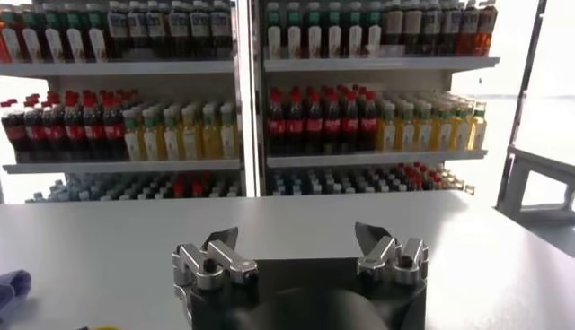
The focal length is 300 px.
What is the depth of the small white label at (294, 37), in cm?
104.0
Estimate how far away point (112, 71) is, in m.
1.043
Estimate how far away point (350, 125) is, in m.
1.137
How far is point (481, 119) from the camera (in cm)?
115.5
